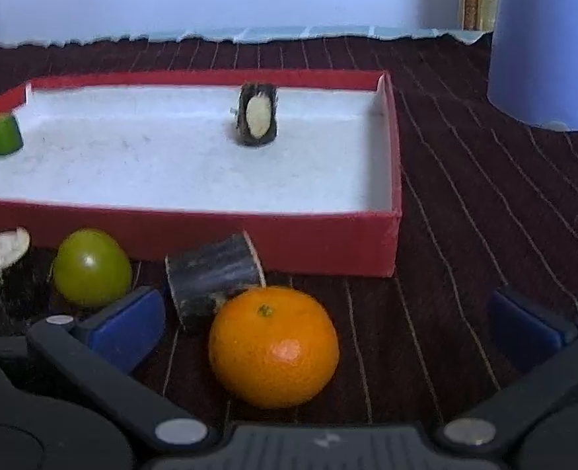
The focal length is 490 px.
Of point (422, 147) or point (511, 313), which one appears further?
point (422, 147)

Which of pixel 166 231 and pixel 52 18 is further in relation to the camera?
pixel 52 18

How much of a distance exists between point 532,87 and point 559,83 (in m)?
0.023

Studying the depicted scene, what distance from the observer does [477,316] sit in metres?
0.184

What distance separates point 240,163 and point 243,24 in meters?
0.721

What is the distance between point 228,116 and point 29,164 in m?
0.156

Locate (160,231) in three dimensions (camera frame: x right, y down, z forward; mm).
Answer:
(-55, -1, 207)

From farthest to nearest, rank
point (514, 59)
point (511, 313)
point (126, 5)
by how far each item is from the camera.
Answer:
point (126, 5) → point (514, 59) → point (511, 313)

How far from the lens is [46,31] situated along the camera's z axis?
104.8 centimetres

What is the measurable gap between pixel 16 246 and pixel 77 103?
238 millimetres

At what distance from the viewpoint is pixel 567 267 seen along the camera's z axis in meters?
0.200

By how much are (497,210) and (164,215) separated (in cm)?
16.7

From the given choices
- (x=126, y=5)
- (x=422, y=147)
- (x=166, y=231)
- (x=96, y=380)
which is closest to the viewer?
(x=96, y=380)

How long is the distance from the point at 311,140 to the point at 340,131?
0.026m

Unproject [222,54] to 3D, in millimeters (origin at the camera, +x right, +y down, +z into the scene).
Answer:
(-79, -204, 532)

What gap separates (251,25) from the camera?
0.910m

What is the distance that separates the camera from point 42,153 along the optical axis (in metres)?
0.335

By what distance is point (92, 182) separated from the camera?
29.5 centimetres

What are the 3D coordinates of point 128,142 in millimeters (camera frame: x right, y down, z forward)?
(-117, -64, 339)

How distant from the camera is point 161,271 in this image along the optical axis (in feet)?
0.718

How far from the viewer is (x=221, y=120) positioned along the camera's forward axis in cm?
35.8

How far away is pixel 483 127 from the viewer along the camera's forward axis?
0.328 meters

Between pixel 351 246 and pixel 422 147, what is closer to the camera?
pixel 351 246
